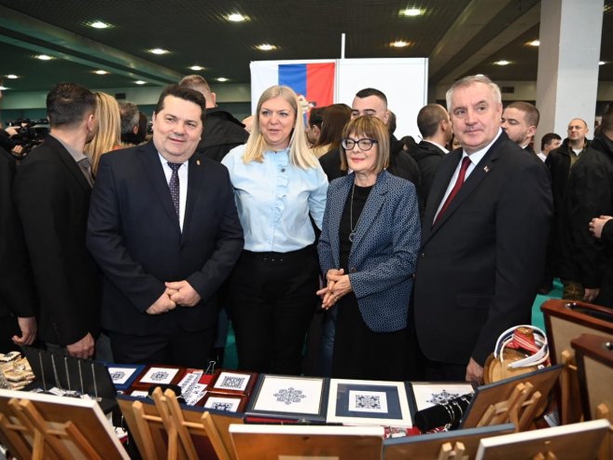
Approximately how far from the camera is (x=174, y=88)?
6.62 feet

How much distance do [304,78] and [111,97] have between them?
6.38 ft

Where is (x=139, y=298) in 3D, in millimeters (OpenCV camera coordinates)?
(-650, 265, 1869)

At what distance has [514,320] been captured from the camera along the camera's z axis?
65.5 inches

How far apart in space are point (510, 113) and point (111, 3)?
19.2 feet

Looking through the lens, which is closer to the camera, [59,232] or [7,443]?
[7,443]

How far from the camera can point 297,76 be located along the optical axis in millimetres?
4023

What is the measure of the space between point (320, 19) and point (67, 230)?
22.2 ft

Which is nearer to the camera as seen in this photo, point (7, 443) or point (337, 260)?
point (7, 443)

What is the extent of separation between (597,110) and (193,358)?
59.8ft

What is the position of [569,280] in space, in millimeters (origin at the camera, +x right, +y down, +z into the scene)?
(2115, 405, 3865)

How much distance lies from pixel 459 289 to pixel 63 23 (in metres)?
8.62

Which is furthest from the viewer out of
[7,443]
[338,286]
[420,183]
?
[420,183]

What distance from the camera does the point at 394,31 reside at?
8.67 m

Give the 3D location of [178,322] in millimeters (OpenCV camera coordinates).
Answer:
(-534, 386, 2007)

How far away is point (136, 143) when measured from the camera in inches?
131

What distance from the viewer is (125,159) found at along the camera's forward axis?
193cm

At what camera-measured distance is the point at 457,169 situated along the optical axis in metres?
1.96

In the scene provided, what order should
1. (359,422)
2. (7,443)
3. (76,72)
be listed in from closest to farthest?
(7,443) → (359,422) → (76,72)

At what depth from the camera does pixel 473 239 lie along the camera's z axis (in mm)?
1731

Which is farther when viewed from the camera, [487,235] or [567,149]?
[567,149]

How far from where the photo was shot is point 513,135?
3.57 metres

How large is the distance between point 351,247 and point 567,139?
3.72m
